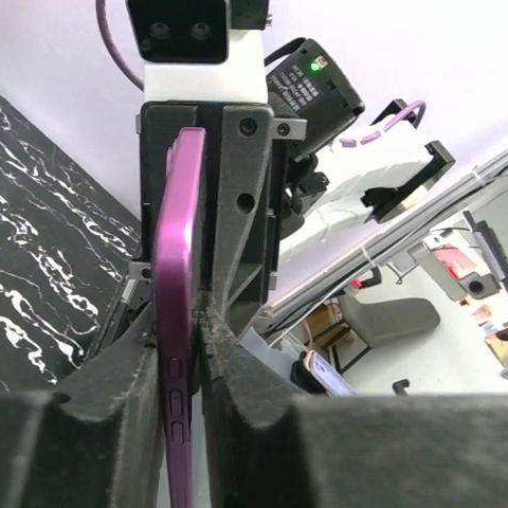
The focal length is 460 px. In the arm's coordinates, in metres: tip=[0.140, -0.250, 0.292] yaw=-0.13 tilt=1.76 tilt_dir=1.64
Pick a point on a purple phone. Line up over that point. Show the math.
Purple phone: at (173, 279)
Going straight down, the gripper lands: left of the image
Gap right in the image ≈ -0.031 m (measured parallel to the ground, though from here the point appears right of the landing spot)
Gap up in the image ≈ -0.039 m
Image right, in the arm's axes = (cos(yaw), sin(yaw)) = (cos(-0.13), sin(-0.13)) = (0.992, -0.130)
Image up, in the arm's axes = (-sin(yaw), cos(yaw)) = (0.130, 0.992)
Move = gap right × image right + gap up × image up = -0.031 × (0.992, -0.130) + (-0.039) × (0.130, 0.992) = (-0.036, -0.035) m
Goal = tip + move = (0.140, -0.250) + (-0.036, -0.035) = (0.104, -0.285) m
Length of the move = √((-0.036)² + (-0.035)²) = 0.050 m
Lined up before moving (within 0.02 m)? 0.050 ≥ 0.02, so no
